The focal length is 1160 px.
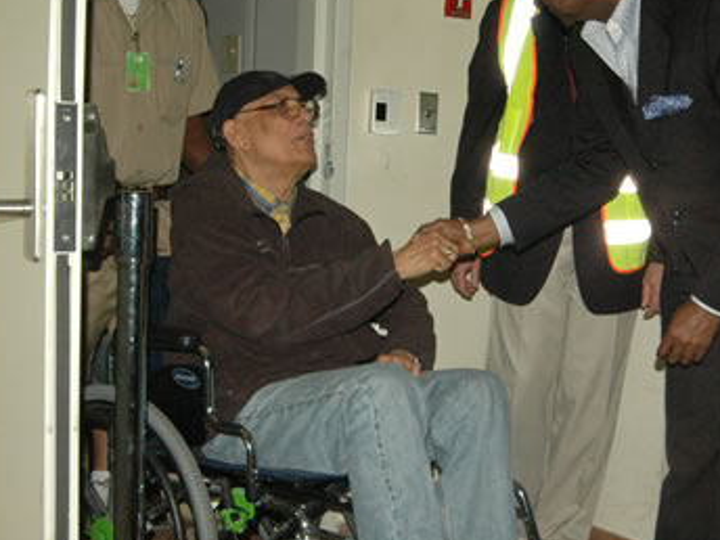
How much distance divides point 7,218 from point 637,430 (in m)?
2.04

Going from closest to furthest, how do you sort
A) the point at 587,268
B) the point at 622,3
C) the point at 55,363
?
the point at 55,363 → the point at 622,3 → the point at 587,268

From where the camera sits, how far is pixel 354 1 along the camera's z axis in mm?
3231

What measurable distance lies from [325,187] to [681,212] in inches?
52.0

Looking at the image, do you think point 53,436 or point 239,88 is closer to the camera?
point 53,436

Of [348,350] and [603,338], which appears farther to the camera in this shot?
[603,338]

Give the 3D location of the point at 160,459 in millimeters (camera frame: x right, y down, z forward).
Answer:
(-383, 367, 2323)

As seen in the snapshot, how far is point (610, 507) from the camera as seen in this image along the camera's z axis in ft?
10.9

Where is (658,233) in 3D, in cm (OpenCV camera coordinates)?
(58, -7, 223)

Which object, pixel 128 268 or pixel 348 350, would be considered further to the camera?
pixel 348 350

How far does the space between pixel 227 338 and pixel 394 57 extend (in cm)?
124

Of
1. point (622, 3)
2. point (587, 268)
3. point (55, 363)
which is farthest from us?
point (587, 268)

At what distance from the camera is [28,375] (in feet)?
5.45

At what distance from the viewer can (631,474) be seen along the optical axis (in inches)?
129

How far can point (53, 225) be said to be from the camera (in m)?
1.56

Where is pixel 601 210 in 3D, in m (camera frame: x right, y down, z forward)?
(0.61, -0.15, 2.86)

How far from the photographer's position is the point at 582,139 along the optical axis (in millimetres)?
2591

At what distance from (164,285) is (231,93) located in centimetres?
66

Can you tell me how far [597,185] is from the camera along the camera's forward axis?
253 cm

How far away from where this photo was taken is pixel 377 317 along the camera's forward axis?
8.24ft

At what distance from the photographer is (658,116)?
7.02 ft

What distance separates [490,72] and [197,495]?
1.43m

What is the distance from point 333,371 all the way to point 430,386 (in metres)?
0.23
